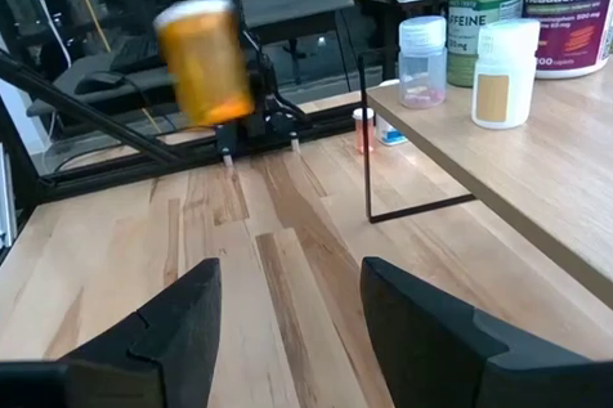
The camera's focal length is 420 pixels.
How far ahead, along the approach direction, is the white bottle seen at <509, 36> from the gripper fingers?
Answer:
16.6 cm.
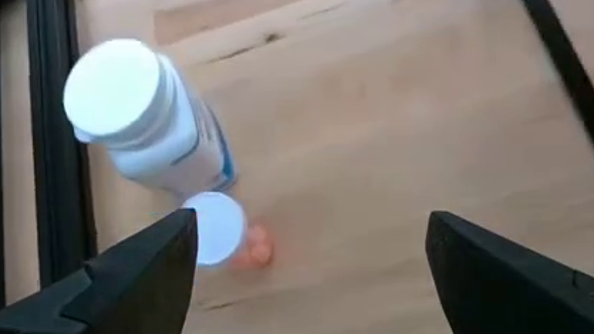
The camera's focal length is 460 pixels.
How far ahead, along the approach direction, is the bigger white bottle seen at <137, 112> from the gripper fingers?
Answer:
6.0 cm.
